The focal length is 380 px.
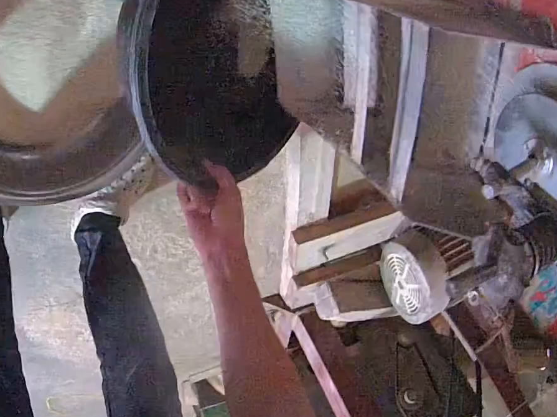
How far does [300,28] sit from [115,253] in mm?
494

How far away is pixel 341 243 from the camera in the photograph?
1.086 m

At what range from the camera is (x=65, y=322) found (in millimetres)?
986

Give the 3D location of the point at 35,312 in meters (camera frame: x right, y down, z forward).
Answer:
(-0.686, 0.310, 0.911)

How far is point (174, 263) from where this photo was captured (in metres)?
1.026

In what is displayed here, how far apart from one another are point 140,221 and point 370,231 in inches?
25.65

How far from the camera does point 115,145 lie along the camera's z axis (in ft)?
2.126

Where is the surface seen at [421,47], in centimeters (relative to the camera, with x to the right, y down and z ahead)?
(12.0, -12.3, 26.8)

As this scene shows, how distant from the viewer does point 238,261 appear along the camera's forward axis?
0.485m

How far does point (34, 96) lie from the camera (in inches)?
19.97

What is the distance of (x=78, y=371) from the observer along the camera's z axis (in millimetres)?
1180

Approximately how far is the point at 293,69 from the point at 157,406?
0.490 m

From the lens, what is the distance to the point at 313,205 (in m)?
1.020

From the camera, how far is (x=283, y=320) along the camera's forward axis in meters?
1.403

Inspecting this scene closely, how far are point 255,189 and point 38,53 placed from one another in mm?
636

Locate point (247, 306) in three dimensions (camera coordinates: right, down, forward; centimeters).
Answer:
(-3.4, 11.3, 43.4)
